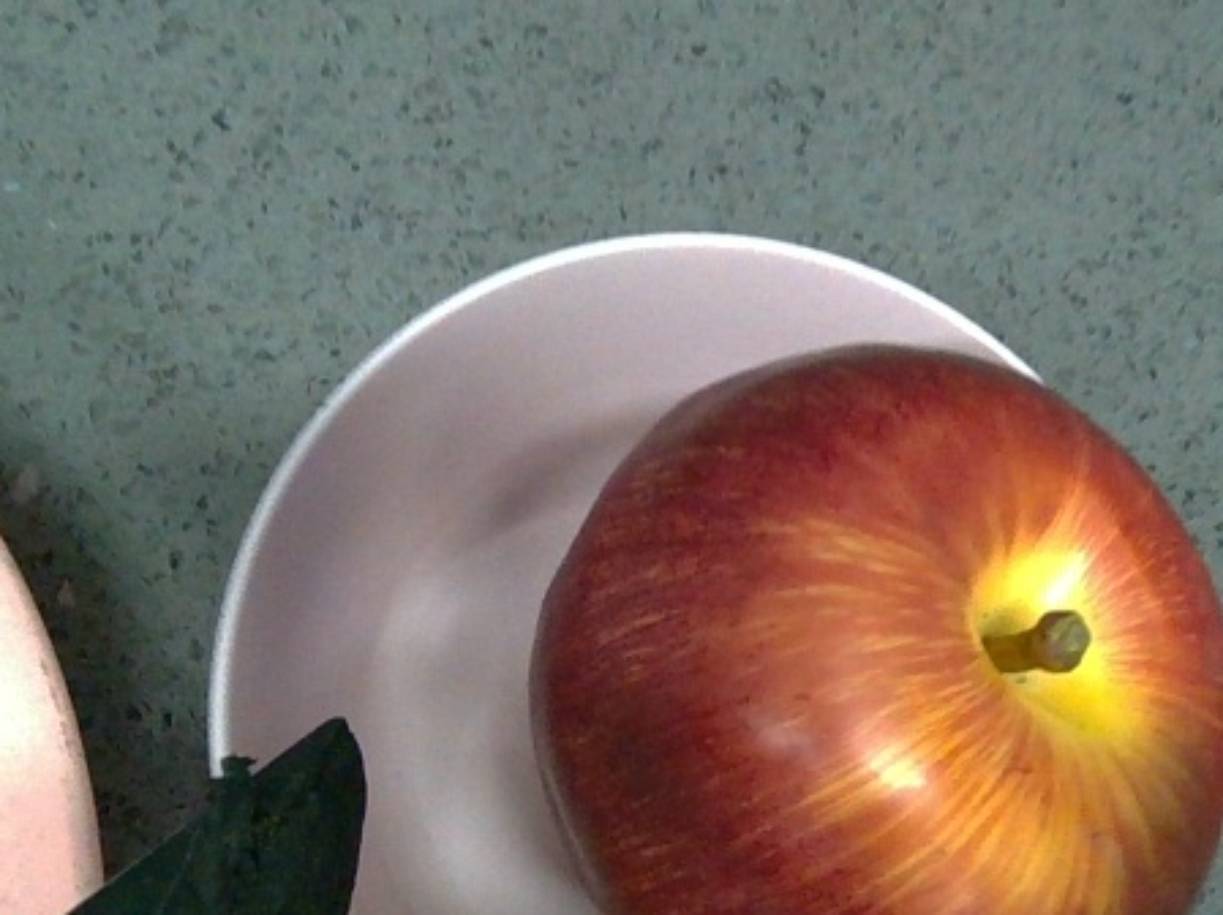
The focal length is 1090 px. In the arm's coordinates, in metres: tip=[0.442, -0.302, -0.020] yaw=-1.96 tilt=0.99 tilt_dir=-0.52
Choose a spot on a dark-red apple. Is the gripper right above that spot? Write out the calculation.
Dark-red apple: at (886, 701)
Going straight down, the gripper lands at: (816, 766)
Offset right in the image: about 0.004 m
Offset up in the image: about 0.004 m
Image right, in the arm's axes = (cos(yaw), sin(yaw)) = (cos(-1.96), sin(-1.96)) = (-0.379, -0.925)
Image up, in the arm's axes = (-sin(yaw), cos(yaw)) = (0.925, -0.379)
Move = offset right * image right + offset up * image up = 0.004 * (-0.379, -0.925) + 0.004 * (0.925, -0.379) = (0.002, -0.005) m
New position = tip + move = (0.442, -0.302) + (0.002, -0.005) = (0.444, -0.307) m
Length of the move = sqrt(0.002^2 + (-0.005)^2) = 0.005 m
Lined up (within 0.02 m)? 0.005 < 0.02, so yes
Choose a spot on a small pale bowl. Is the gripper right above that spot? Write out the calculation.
Small pale bowl: at (396, 584)
Going straight down, the gripper lands at: (816, 766)
Offset right in the image: about -0.044 m
Offset up in the image: about 0.035 m
Image right, in the arm's axes = (cos(yaw), sin(yaw)) = (cos(-1.96), sin(-1.96)) = (-0.379, -0.925)
Image up, in the arm's axes = (-sin(yaw), cos(yaw)) = (0.925, -0.379)
Move = offset right * image right + offset up * image up = -0.044 * (-0.379, -0.925) + 0.035 * (0.925, -0.379) = (0.049, 0.027) m
New position = tip + move = (0.442, -0.302) + (0.049, 0.027) = (0.491, -0.275) m
Length of the move = sqrt(0.049^2 + 0.027^2) = 0.056 m
Lined up (within 0.02 m)? 0.056 >= 0.02, so no
